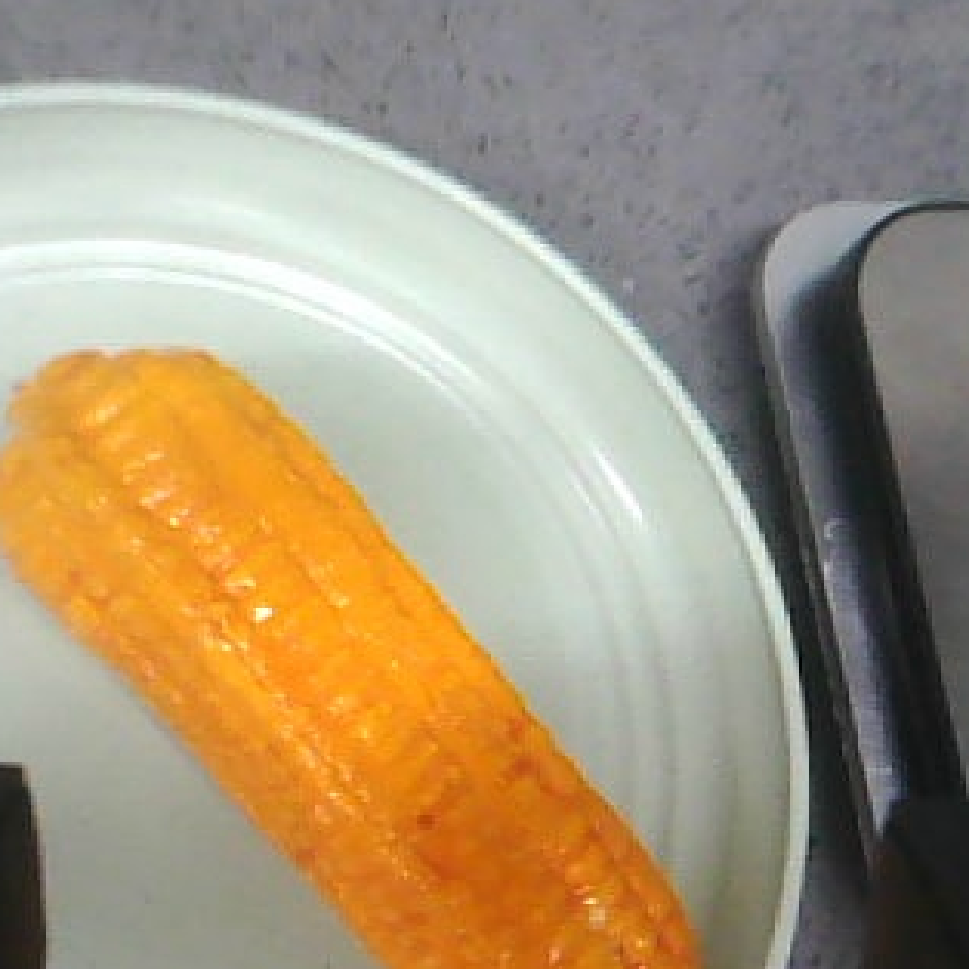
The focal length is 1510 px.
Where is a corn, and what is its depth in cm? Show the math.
Pixel: (347, 717)
Edges: (265, 833), (473, 640)
Size in pixels = √((473 - 265)² + (833 - 640)²) = 284 px
Physical size ≈ 4.0 cm
Distance from the camera = focal length × physical size / size in pixels = 1510 × 4.0 / 284 = 21.3 cm
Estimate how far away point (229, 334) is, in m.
0.252
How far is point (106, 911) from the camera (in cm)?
22.5
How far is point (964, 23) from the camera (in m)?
0.332
